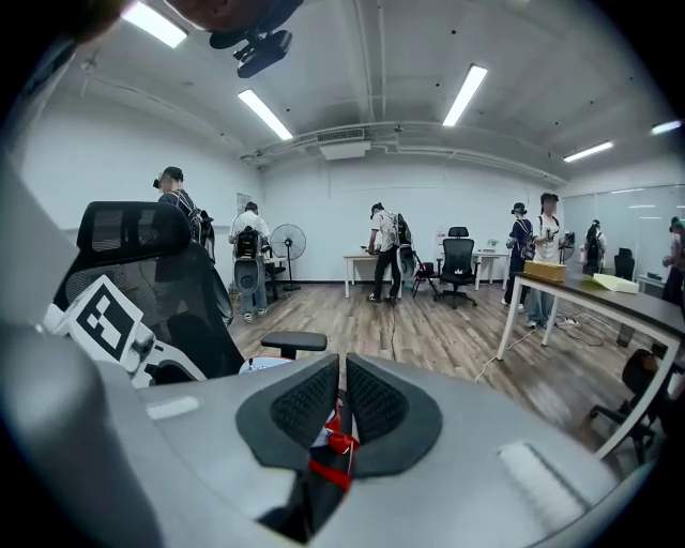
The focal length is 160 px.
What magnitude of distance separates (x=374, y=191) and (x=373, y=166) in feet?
1.921

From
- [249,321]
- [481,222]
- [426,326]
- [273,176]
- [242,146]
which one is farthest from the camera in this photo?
[273,176]

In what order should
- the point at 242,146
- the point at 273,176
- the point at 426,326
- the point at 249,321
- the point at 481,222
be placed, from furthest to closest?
1. the point at 273,176
2. the point at 481,222
3. the point at 242,146
4. the point at 249,321
5. the point at 426,326

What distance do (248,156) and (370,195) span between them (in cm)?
290.1

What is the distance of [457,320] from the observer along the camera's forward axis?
176.8 centimetres

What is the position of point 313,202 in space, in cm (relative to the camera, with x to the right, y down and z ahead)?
(-67.7, -169.8, 362.4)

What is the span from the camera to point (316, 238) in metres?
3.788

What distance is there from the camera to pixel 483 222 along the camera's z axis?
2.951m

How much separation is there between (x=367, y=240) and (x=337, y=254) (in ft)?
2.511

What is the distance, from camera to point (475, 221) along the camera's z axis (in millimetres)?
2991

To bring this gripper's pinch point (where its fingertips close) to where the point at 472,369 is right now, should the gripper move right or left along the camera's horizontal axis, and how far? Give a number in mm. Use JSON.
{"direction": "right", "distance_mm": 1049}

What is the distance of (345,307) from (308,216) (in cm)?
242.1

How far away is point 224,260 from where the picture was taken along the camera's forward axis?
9.407 ft

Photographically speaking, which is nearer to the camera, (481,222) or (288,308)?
(288,308)

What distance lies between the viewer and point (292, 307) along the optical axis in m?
2.533

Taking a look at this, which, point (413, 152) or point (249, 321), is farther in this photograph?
point (413, 152)

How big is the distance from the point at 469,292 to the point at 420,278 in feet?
3.661

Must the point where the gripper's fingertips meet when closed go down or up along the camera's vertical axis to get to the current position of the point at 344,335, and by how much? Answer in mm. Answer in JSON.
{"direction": "down", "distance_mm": 609}

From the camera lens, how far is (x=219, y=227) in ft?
8.827

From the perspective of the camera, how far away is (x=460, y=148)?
2.572 metres

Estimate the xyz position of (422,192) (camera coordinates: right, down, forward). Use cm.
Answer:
(177.5, -181.8, 313.8)

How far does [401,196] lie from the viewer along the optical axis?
10.649 ft

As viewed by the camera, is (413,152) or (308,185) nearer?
(413,152)

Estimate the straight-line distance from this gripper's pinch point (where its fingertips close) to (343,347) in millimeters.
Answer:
1518

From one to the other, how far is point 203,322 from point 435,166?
174.53 inches

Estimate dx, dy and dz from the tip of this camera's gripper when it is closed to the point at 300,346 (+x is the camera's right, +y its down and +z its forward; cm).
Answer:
(-13.0, 18.5, 39.6)

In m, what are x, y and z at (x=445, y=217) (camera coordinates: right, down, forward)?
(2.313, -1.261, 3.138)
